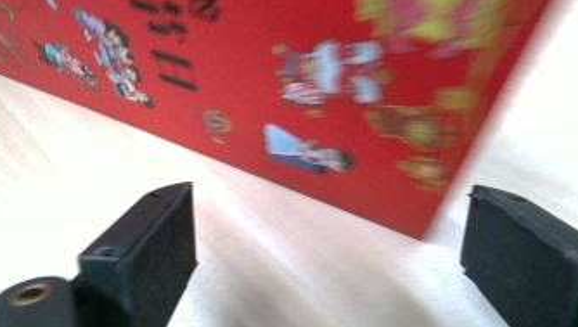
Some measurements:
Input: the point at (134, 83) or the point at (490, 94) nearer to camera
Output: point at (490, 94)
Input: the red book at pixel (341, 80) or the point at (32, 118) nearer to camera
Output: red book at pixel (341, 80)
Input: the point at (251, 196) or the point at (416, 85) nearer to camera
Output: point at (416, 85)
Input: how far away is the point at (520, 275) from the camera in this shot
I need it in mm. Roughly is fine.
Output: 72
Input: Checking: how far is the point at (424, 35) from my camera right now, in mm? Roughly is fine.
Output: 62
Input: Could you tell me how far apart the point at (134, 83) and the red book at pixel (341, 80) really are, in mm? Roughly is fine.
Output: 78
